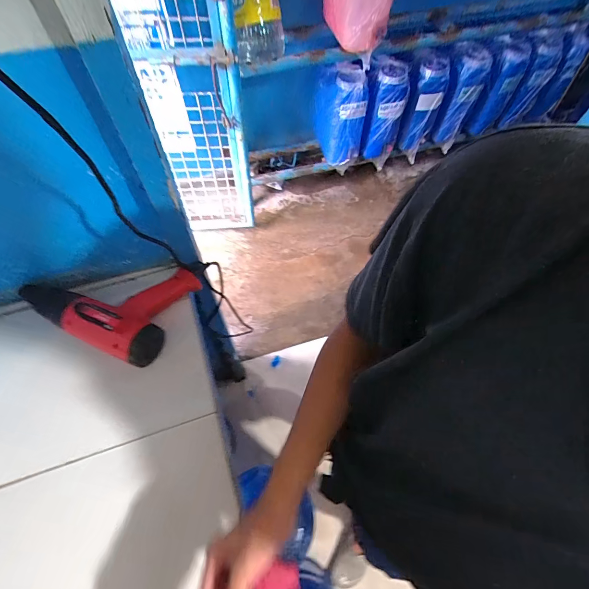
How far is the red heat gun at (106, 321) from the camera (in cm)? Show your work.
Endpoints: (24, 300), (200, 281)
True span ≈ 30.8 cm
Apparent span = sqrt((200 - 24)^2 + (300 - 281)^2) = 177 px
Focal length ≈ 350 px
Distance from the camera = focal length * true span / apparent span = 350 * 30.8 / 177 = 60.9 cm
